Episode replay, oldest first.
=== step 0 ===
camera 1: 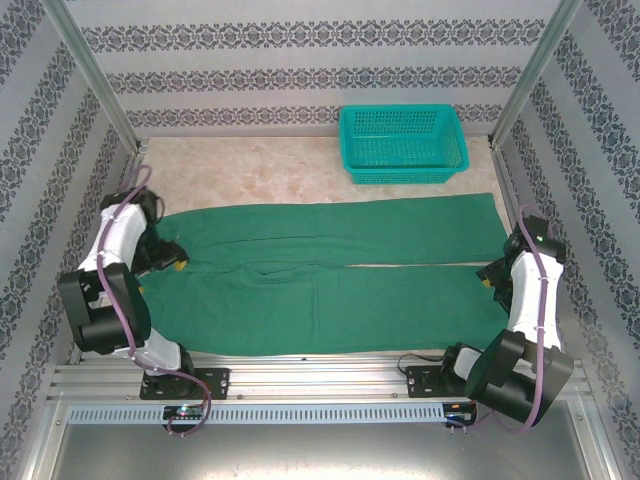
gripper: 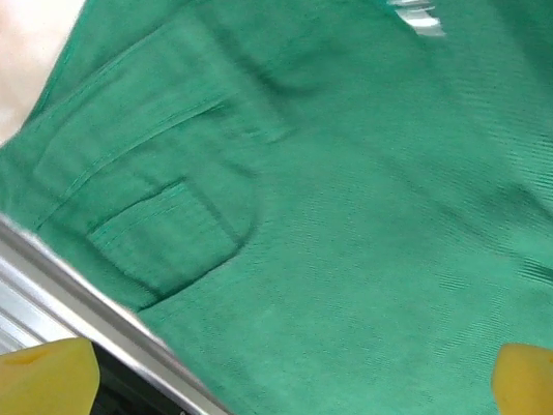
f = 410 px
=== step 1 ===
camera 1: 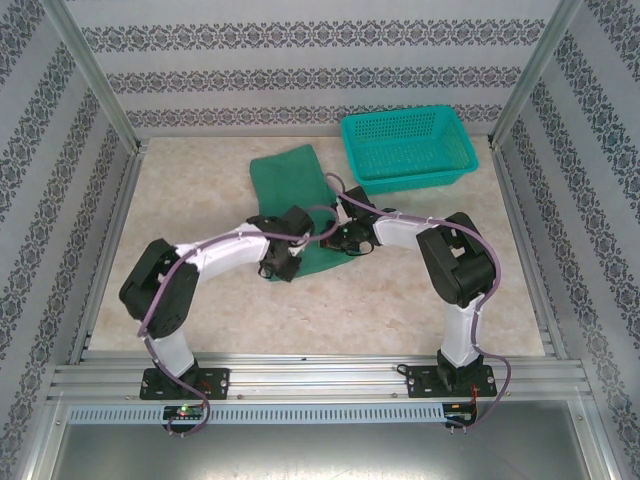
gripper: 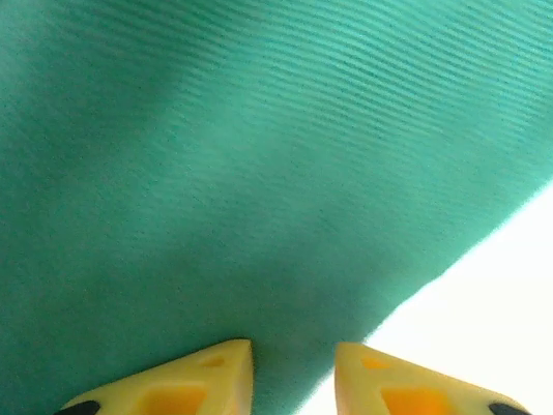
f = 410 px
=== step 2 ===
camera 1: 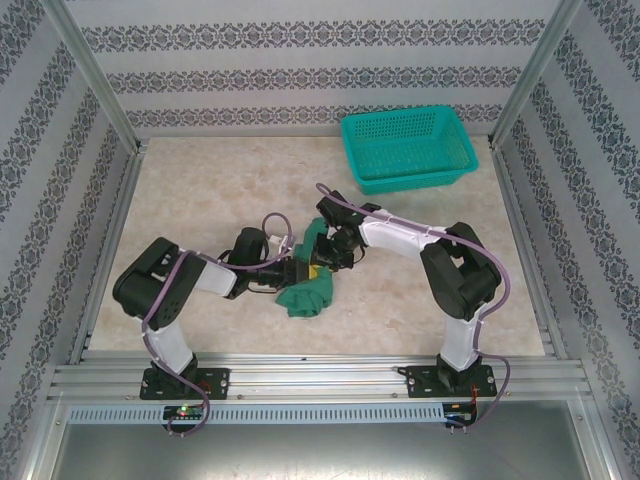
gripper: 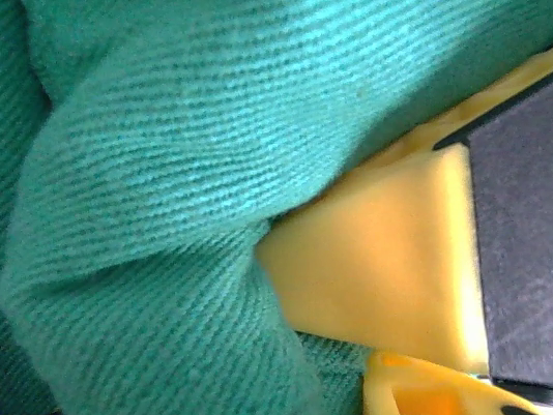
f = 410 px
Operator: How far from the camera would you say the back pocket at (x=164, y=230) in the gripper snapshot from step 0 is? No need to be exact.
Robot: It's 19 cm away.
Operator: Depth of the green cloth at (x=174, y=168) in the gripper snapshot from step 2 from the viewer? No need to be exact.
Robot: 5 cm or so.
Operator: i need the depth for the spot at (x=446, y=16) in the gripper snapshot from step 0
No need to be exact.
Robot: The spot at (x=446, y=16) in the gripper snapshot from step 0 sits about 12 cm away.
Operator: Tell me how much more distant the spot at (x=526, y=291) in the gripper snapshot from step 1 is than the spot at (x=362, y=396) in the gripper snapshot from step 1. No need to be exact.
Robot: Close to 5 cm.
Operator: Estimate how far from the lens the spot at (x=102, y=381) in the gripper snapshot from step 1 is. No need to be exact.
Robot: The camera is 8 cm from the spot at (x=102, y=381) in the gripper snapshot from step 1.
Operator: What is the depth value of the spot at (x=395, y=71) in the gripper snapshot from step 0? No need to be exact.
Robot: It's about 13 cm away.
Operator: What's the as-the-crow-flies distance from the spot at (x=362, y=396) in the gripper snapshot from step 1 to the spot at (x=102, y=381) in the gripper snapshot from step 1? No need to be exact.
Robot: Estimated: 5 cm.
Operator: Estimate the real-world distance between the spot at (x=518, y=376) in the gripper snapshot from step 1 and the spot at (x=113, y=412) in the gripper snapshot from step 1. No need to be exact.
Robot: It comes to 12 cm.
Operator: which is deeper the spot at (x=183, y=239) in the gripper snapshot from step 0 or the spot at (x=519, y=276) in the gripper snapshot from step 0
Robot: The spot at (x=183, y=239) in the gripper snapshot from step 0 is the farther one.
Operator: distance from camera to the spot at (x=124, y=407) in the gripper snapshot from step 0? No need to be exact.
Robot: Its depth is about 28 cm.
